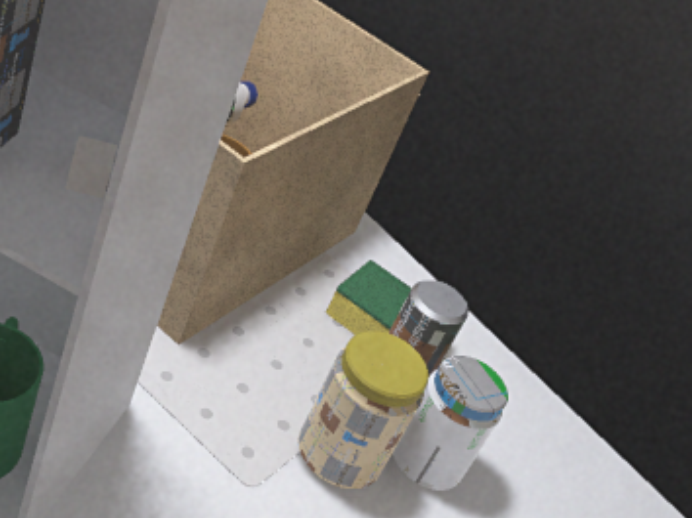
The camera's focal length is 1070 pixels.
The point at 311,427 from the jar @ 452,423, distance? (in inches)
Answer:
4.6 inches.
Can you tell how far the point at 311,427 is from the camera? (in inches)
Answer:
36.7 inches.
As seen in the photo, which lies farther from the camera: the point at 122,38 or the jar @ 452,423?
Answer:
The jar @ 452,423.
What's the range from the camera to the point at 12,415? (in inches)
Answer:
30.4 inches.
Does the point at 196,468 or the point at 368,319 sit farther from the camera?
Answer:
The point at 368,319.
